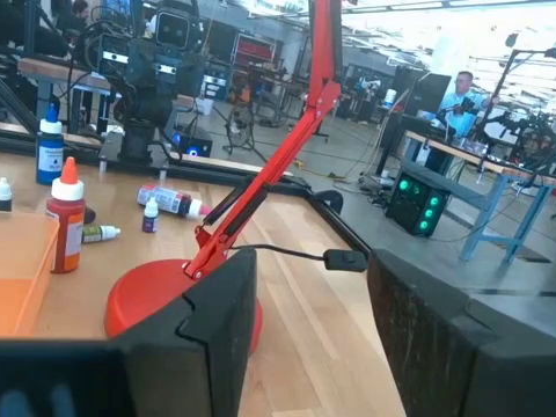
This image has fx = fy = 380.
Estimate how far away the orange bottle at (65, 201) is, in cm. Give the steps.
Real span: about 11.0 cm
Opposite edges: (65, 162), (65, 271)
Span in the image = 271 - 162 = 109 px
Depth = focal length * real span / span in the image = 380 * 11.0 / 109 = 38.3 cm
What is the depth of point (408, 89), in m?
3.789
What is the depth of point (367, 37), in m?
4.064
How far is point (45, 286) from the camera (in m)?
0.343
